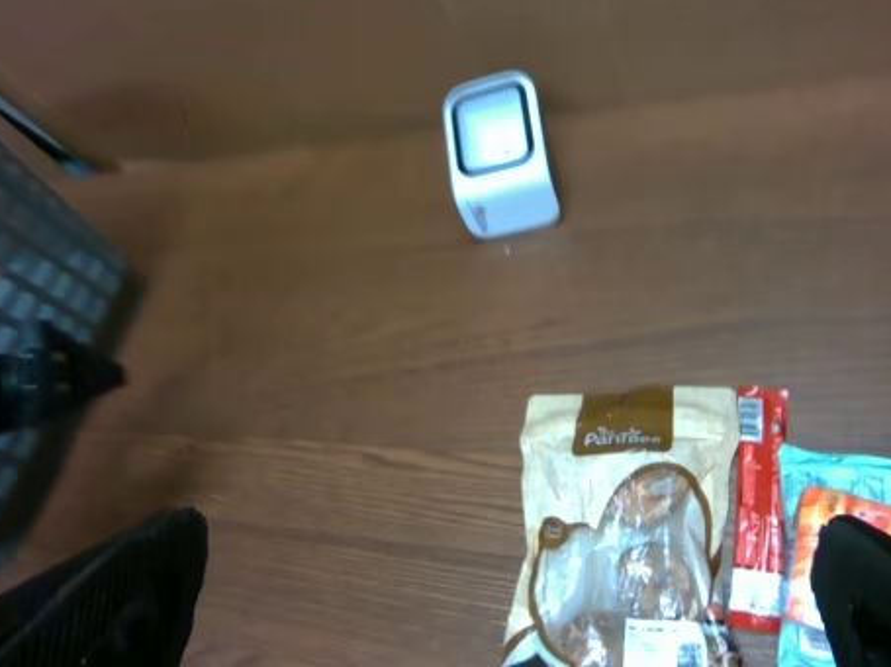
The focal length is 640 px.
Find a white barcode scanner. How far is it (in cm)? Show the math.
Position in the image: (494, 135)
Edges: (480, 78), (513, 233)
Span in the image = sqrt((513 - 480)**2 + (233 - 78)**2) = 158 px
Real span ~ 14.3 cm
Depth = focal length * real span / span in the image = 640 * 14.3 / 158 = 57.9 cm
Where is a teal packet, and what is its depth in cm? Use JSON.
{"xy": [874, 478], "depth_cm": 36.5}
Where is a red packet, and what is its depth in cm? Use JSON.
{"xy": [756, 579], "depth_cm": 38.3}
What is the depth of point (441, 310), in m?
0.580
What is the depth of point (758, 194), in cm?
53.4
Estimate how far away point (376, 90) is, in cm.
69.9
